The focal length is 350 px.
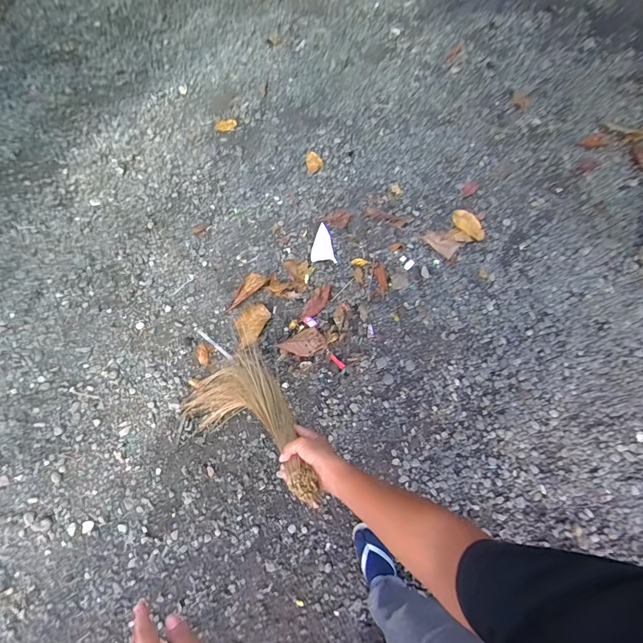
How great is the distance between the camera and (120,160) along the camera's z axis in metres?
1.64

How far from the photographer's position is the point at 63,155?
1655mm

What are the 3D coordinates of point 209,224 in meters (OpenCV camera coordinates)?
(-0.477, -0.413, 1.509)

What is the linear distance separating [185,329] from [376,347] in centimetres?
71.4

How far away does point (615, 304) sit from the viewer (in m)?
1.49

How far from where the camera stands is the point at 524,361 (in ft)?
4.40

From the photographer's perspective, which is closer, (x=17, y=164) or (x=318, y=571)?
(x=318, y=571)

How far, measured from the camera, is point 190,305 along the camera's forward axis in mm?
1357

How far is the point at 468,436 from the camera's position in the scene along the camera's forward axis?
1214 mm

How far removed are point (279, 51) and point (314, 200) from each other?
1057 mm

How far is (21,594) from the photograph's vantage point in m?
1.01

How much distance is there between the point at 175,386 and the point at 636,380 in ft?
5.63

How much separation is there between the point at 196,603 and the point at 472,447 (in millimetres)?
967

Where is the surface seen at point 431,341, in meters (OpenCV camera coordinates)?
(0.419, 0.075, 1.341)

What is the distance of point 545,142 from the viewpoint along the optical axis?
5.956 ft

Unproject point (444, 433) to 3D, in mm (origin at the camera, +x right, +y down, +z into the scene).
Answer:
(425, 385, 1215)

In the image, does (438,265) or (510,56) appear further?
(510,56)

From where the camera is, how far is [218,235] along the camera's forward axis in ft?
4.89

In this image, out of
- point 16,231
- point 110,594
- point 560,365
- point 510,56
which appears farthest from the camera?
point 510,56

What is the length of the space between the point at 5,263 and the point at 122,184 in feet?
1.86

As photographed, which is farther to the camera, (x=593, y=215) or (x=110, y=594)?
(x=593, y=215)

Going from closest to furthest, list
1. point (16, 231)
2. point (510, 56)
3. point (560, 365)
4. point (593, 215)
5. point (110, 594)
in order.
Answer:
1. point (110, 594)
2. point (560, 365)
3. point (16, 231)
4. point (593, 215)
5. point (510, 56)

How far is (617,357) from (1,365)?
7.543ft
